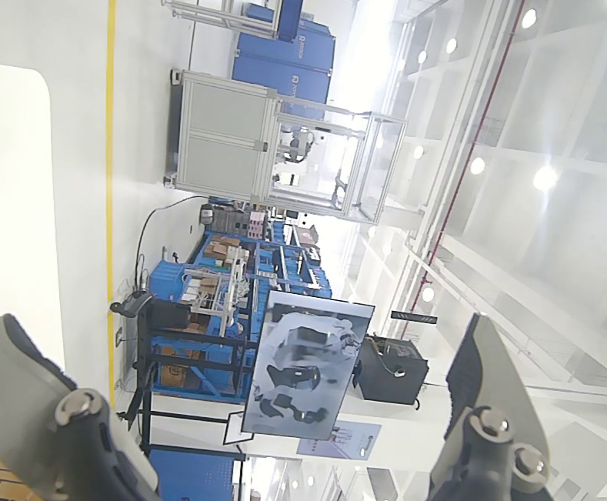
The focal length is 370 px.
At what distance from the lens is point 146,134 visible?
2560mm

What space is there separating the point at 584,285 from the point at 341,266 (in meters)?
4.347

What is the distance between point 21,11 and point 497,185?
229.73 inches

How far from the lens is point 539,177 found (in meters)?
4.832

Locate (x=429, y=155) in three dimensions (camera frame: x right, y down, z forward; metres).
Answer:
(2.401, -1.804, 7.339)

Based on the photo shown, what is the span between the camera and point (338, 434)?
11.652 feet

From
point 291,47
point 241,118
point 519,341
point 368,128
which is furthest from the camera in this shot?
point 291,47

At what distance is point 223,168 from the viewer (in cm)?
320.8

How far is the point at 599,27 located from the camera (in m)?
4.100

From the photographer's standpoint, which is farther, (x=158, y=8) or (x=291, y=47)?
(x=291, y=47)

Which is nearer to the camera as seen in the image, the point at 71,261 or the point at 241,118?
the point at 71,261

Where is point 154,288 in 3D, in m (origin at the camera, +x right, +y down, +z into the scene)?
(-1.286, 0.318, 3.110)

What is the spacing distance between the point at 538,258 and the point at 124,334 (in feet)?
15.748

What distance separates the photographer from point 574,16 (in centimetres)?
448.0

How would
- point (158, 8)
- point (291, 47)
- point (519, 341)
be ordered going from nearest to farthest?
point (158, 8)
point (519, 341)
point (291, 47)

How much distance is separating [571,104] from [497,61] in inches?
77.81

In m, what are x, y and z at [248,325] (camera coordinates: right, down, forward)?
(-0.517, 0.700, 3.379)

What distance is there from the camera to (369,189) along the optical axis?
373.2 centimetres

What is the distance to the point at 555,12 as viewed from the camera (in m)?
4.778

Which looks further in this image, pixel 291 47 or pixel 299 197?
pixel 291 47

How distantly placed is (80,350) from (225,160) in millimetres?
1904

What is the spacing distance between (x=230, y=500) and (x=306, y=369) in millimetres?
1659

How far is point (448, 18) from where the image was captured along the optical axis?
770.4 cm
